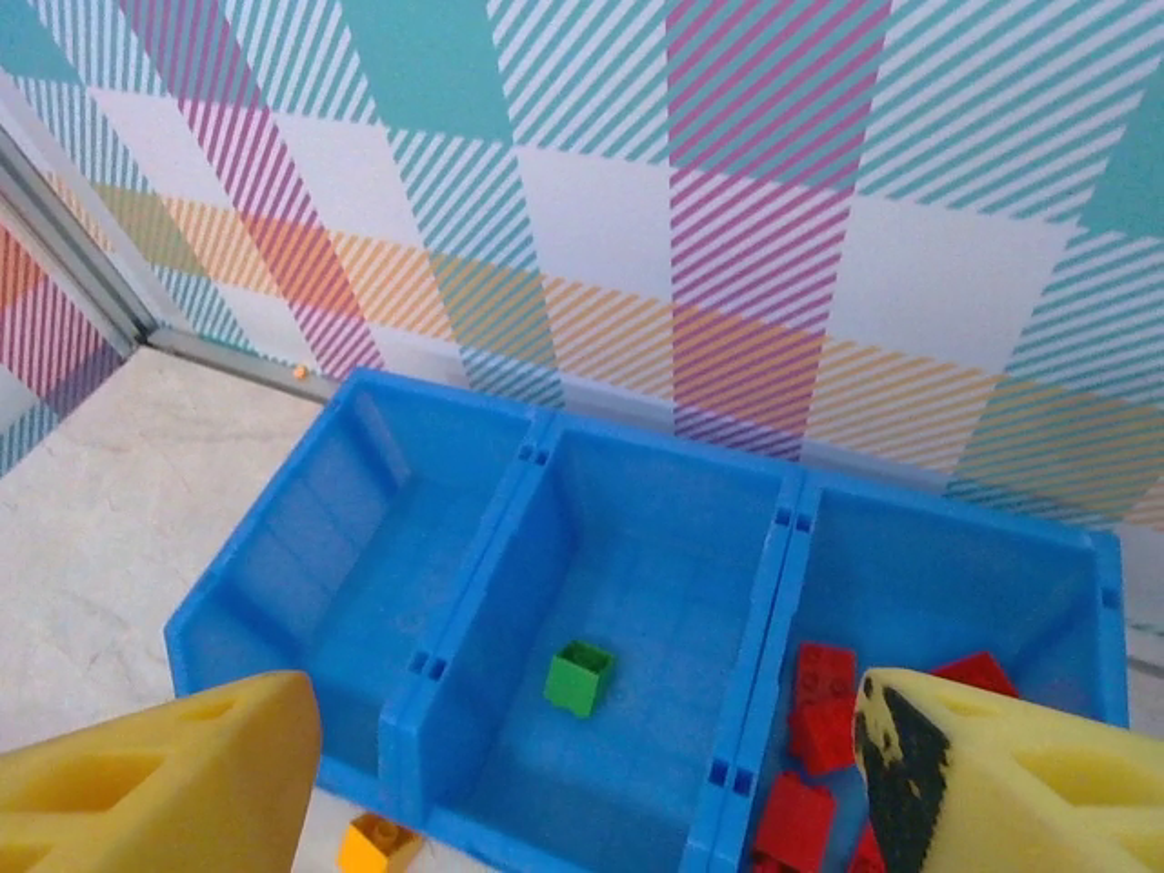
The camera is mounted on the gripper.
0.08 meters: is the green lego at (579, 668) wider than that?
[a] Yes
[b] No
[b] No
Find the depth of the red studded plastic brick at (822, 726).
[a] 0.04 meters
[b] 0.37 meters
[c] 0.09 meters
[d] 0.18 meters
[b] 0.37 meters
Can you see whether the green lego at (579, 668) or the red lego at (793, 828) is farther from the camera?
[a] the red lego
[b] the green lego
[b] the green lego
